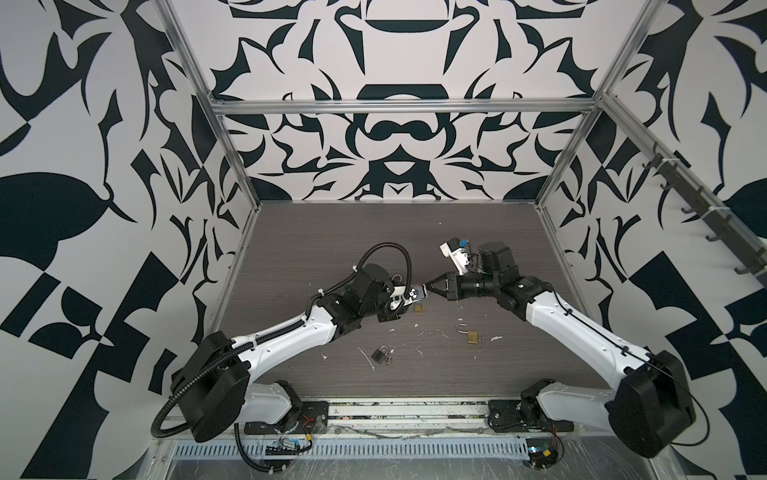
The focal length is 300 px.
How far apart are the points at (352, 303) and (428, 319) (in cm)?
37.3
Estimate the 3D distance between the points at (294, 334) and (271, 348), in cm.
4.5
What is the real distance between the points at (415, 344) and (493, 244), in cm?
40.0
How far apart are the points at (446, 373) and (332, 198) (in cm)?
80.3
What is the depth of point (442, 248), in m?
0.75
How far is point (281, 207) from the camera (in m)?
1.26
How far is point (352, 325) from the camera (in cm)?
60.9
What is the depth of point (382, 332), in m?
0.90
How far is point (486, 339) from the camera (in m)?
0.89
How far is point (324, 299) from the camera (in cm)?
60.6
